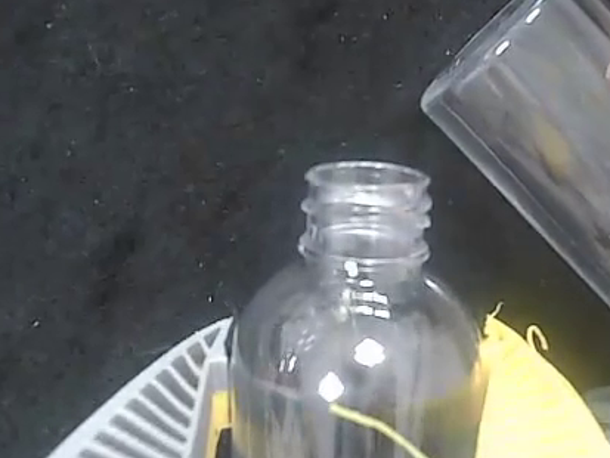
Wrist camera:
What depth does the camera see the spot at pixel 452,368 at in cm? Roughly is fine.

11

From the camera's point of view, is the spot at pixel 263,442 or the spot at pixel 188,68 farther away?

spot at pixel 188,68

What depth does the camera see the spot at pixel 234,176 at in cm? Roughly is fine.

16

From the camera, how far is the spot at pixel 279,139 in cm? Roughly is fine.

16

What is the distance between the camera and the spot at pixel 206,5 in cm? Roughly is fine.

16

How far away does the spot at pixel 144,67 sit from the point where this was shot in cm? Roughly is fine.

16

